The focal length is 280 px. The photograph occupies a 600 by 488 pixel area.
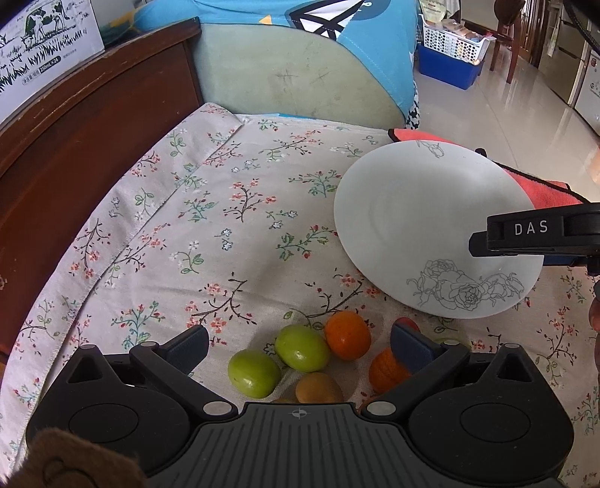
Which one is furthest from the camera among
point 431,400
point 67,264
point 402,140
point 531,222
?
point 402,140

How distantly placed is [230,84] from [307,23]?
161mm

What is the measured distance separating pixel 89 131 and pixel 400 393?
0.335 meters

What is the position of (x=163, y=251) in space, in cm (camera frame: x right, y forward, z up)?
(-13.1, 24.6, 0.8)

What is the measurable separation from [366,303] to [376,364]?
0.179 ft

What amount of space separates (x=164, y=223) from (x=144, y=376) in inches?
8.73

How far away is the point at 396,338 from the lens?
131 mm

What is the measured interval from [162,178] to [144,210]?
4.7 centimetres

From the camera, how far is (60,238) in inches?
8.21

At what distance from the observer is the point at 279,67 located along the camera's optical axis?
0.324m

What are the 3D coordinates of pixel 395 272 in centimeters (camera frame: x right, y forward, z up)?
(7.3, 20.6, -1.0)

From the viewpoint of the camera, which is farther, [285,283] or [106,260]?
[106,260]

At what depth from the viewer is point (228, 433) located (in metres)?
0.052

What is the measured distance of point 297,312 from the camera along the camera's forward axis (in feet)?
0.655

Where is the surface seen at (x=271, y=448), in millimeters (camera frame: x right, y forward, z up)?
(-6, 48, -39)

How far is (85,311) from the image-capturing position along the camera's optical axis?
0.214 m

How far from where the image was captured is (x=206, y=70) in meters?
0.349

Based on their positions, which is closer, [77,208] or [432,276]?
[432,276]

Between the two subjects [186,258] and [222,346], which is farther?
[186,258]

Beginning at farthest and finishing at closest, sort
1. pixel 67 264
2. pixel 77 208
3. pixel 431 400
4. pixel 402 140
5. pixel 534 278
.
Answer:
pixel 402 140 > pixel 77 208 > pixel 67 264 > pixel 534 278 > pixel 431 400

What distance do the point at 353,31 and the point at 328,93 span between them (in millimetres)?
101

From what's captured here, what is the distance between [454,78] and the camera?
1230 millimetres

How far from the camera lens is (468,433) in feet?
0.148
